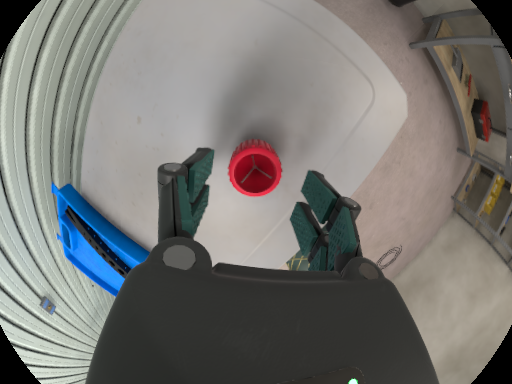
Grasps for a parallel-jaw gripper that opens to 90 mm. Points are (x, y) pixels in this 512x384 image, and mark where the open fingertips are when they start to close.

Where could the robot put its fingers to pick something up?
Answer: [[220, 165], [286, 161]]

